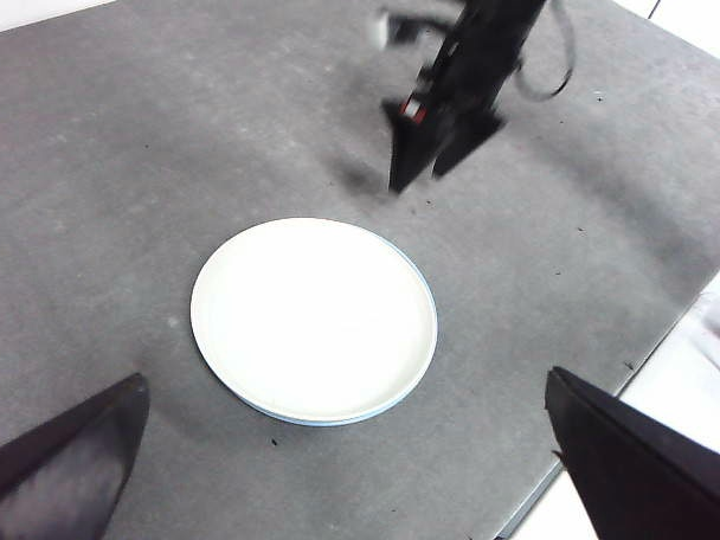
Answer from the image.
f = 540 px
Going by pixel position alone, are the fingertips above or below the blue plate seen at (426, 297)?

Below

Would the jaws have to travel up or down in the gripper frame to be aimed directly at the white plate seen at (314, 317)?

Down

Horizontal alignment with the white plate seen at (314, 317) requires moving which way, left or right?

Left

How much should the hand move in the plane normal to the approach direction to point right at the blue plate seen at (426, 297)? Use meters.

0.069 meters to the right, 0.136 meters down

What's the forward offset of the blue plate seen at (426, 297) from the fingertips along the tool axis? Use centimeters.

Around 34.2 centimeters

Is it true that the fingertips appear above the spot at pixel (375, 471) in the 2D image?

Yes

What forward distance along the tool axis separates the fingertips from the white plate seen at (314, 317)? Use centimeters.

Around 32.3 centimeters

